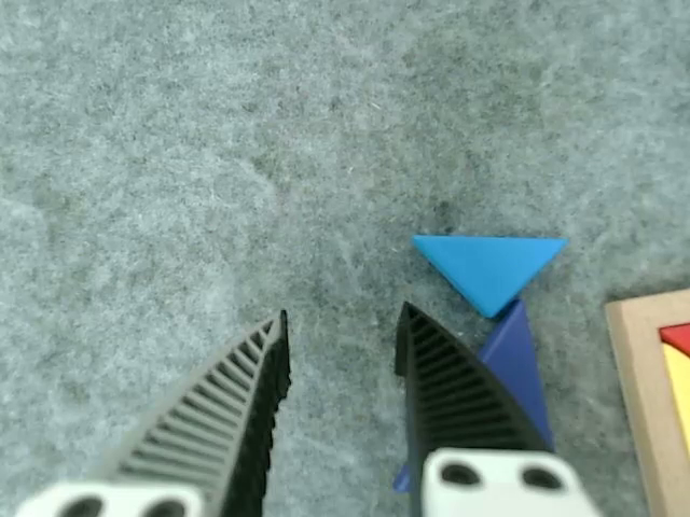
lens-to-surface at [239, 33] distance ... 170 mm.
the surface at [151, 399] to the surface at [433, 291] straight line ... 93 mm.
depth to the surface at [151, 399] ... 148 mm.
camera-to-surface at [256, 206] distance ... 159 mm.
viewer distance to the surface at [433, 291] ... 155 mm.
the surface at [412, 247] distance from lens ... 157 mm.
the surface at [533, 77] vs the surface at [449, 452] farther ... The surface at [533, 77].
